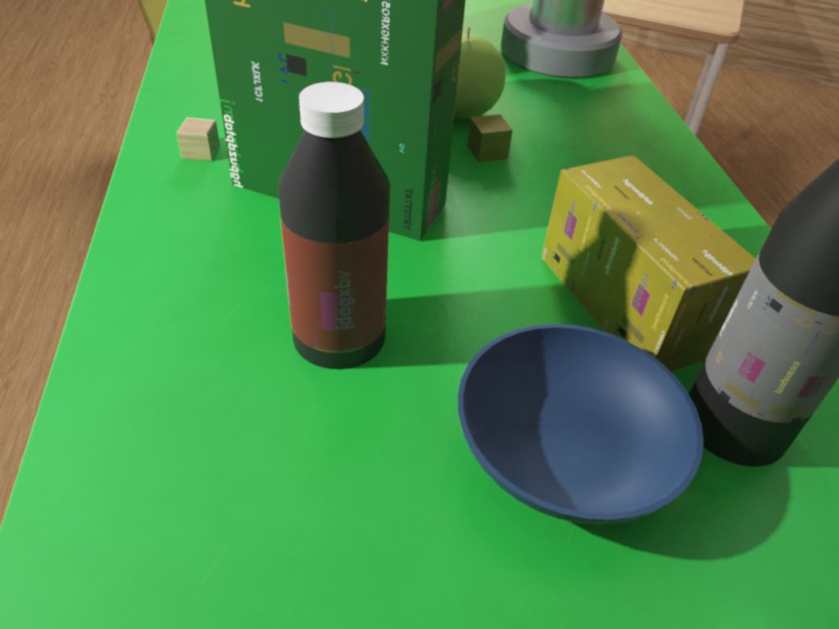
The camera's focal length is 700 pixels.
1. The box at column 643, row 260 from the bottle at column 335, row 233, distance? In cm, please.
Around 18.0 cm
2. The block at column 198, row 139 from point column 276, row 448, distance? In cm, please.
Around 30.0 cm
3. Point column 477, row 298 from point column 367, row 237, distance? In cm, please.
Around 13.5 cm
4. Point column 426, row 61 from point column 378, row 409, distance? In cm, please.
Around 21.0 cm
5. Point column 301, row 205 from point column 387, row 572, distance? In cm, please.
Around 18.2 cm
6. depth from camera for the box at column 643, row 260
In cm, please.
Around 40.5 cm
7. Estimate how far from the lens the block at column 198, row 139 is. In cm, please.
Around 56.6 cm
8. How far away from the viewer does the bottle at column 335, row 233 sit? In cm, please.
Around 35.2 cm
